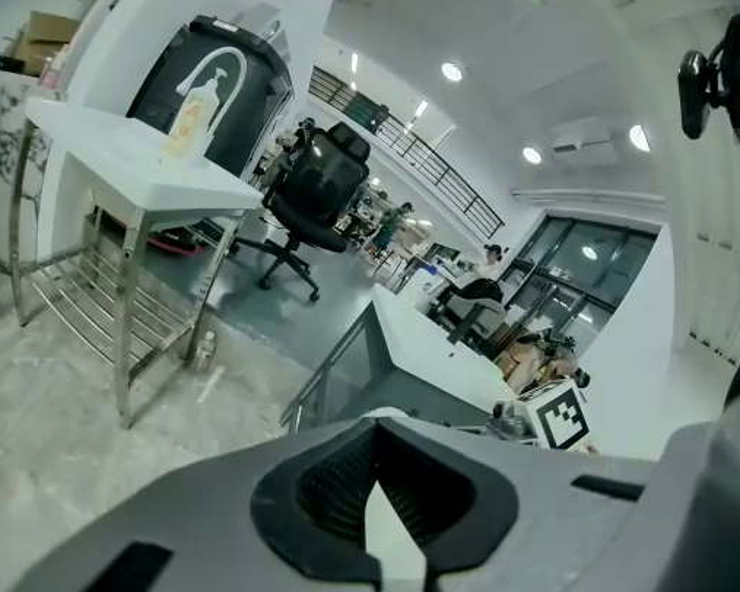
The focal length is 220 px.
Question: In terms of distance from the camera, does point <384, 305> exceed point <498, 177>? Return a boolean.
Answer: False

Question: So how far away from us is point <450, 130> in this picture?
Answer: About 5.26 m.

Question: How much further from the camera does point <515, 191> appear to be than point <244, 280>?
Answer: About 4.68 m.

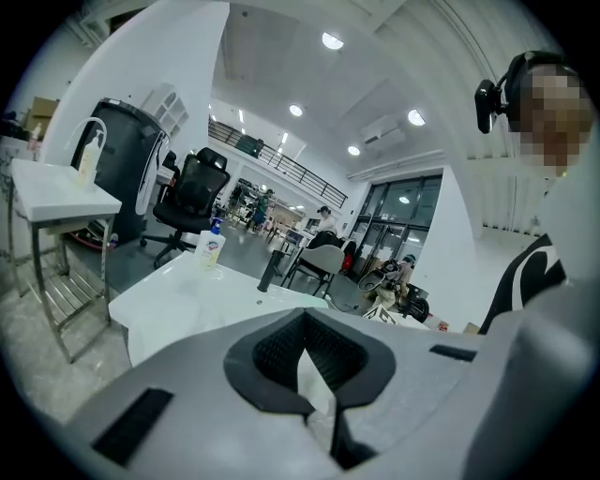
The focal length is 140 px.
Question: In terms of distance from the camera, does point <400, 244> exceed point <364, 165>? Return a boolean.
Answer: False

Question: So how far away from us is point <407, 135> in this picture?
Answer: About 3.47 m.

Question: How much further from the camera does point <382, 242> appear to be than point <225, 299>?
Answer: About 4.17 m.

